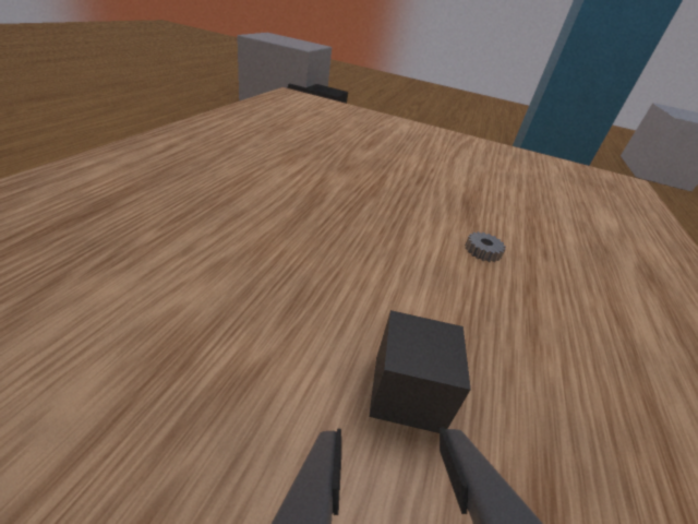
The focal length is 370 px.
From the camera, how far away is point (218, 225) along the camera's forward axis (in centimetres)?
30.3

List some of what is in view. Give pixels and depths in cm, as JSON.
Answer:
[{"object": "block", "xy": [420, 372], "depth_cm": 16.7}, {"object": "gear", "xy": [484, 247], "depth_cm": 31.8}]

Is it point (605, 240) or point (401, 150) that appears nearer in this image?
point (605, 240)

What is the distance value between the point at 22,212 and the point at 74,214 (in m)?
0.035

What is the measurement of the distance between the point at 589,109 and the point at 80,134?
2361mm

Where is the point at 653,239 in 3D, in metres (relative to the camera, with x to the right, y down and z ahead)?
(0.331, -0.024, 0.403)

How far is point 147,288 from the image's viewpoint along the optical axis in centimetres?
23.6

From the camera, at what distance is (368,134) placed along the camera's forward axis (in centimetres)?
54.1

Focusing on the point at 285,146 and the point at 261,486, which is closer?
the point at 261,486

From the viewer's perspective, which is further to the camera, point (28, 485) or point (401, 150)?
point (401, 150)

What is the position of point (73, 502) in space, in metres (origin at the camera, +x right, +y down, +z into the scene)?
(-0.106, 0.092, 0.142)

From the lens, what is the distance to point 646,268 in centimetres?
35.1

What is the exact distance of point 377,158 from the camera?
472mm

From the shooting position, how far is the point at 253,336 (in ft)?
0.716

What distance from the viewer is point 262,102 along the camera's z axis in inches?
23.34

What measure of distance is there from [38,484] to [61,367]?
0.188ft

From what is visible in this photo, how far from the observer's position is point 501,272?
0.310m

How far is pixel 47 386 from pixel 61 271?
0.090 metres
